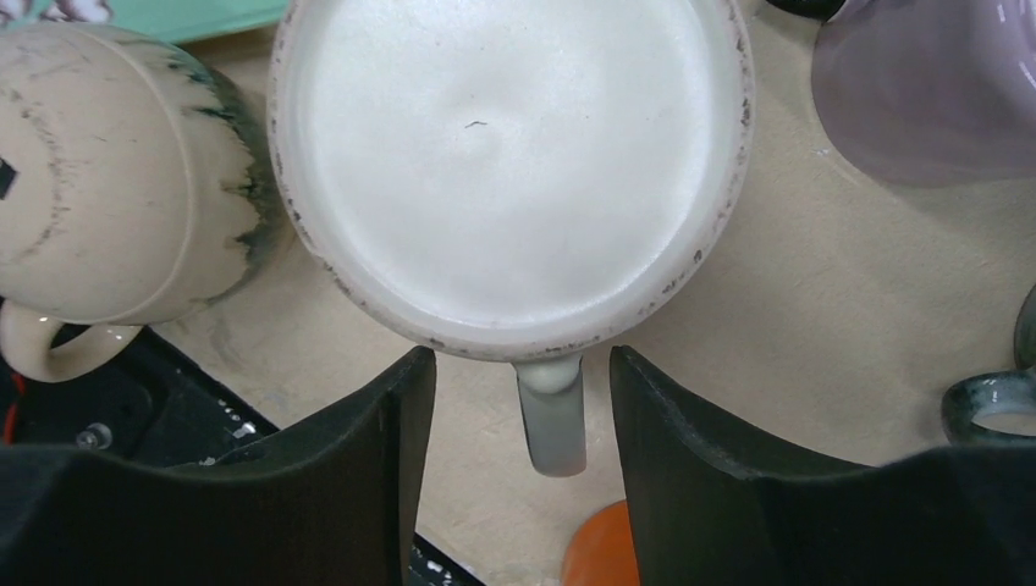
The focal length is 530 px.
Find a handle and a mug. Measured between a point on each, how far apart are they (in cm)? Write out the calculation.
Handle: at (552, 421), depth ≈ 13.6 cm
Mug: at (507, 171), depth ≈ 11.0 cm
Difference across the image ≈ 5.9 cm
Depth difference = 13.6 - 11.0 = 2.6 cm
Straight-line distance = sqrt(difference across the image^2 + depth difference^2) = sqrt(5.9^2 + 2.6^2) = 6.4 cm
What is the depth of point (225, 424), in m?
0.250
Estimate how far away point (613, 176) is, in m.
0.107
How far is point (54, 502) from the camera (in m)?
0.033
